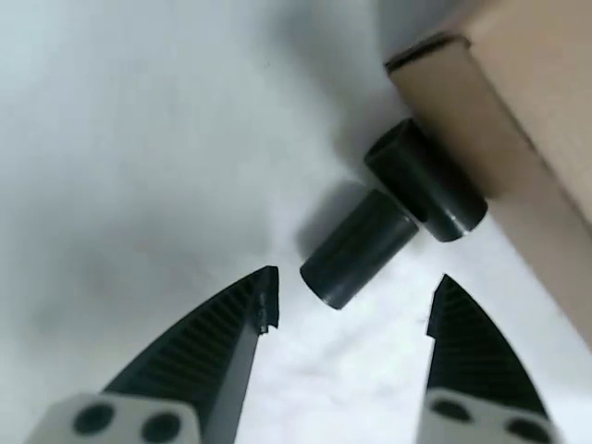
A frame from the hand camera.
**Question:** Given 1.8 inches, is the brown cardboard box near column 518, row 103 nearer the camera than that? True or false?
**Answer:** False.

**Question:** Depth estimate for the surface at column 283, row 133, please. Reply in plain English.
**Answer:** Depth: 4.8 inches.

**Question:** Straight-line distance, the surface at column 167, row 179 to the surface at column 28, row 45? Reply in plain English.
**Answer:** Around 2.0 inches.

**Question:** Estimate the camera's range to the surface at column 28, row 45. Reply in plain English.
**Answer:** Close to 4.5 inches.

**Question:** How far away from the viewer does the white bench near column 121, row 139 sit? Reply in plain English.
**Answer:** I'd say 4.7 inches.

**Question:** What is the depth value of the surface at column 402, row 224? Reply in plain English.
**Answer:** Around 4.7 inches.

